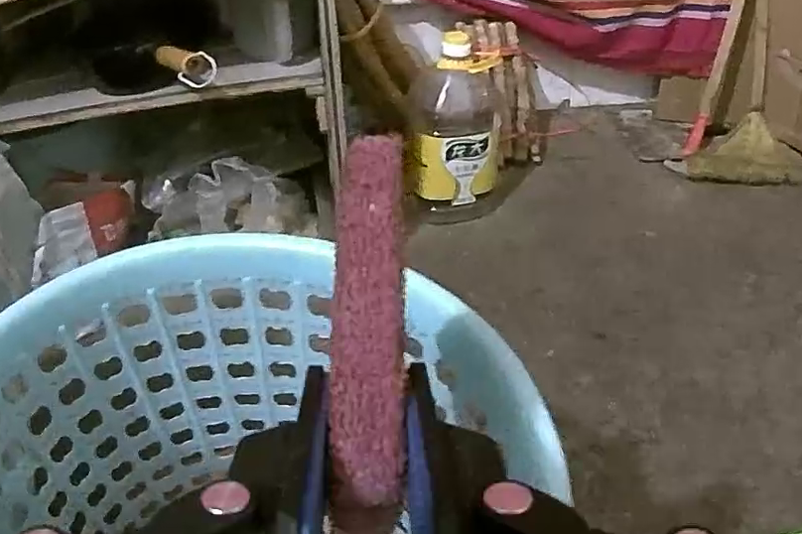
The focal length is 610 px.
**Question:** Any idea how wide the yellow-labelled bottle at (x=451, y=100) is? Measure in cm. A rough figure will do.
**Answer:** 15 centimeters

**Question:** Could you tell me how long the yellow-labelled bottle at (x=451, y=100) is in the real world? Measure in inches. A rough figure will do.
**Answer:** 13 inches

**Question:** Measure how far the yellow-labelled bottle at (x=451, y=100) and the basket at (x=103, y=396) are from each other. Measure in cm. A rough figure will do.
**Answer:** 83 centimeters

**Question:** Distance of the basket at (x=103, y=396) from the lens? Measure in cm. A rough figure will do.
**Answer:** 28 centimeters

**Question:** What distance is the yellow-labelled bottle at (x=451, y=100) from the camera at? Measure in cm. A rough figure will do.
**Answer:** 100 centimeters

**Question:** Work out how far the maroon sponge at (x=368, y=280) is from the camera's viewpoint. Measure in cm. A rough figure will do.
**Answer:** 12 centimeters

